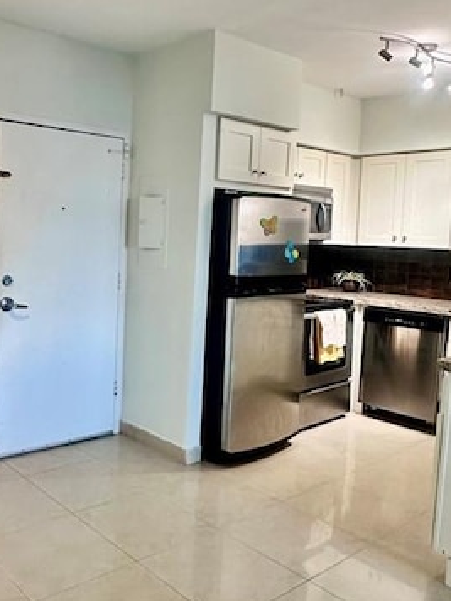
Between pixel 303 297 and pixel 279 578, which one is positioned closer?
pixel 279 578

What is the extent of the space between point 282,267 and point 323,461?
1.24 m

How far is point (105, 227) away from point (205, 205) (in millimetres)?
708

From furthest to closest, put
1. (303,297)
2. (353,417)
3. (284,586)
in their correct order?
(353,417) > (303,297) > (284,586)

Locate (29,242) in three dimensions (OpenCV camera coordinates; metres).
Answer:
(-1.19, -0.35, 3.27)

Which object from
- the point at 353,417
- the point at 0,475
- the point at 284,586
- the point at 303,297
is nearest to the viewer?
the point at 284,586

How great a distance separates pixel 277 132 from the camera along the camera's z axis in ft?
12.5

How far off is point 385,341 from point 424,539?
6.20ft

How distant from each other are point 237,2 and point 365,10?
2.14ft

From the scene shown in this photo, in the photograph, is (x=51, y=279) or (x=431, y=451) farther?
(x=431, y=451)

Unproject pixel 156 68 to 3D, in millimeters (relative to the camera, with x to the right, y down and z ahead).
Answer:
(-462, -1475, 3559)

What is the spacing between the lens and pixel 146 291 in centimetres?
374

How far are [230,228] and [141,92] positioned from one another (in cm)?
112

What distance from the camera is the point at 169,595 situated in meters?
2.25

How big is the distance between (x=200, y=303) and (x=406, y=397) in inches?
76.3

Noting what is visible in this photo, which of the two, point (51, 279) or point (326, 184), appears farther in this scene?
point (326, 184)

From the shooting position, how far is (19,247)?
3224 millimetres

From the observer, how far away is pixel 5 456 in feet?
10.9

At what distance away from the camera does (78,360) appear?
364cm

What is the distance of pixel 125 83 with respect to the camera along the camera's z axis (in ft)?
12.0

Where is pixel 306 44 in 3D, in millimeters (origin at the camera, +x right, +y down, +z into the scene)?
(448, -1550, 3563)

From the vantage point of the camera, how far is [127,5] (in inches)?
112

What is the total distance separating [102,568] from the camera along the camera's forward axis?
2360 mm
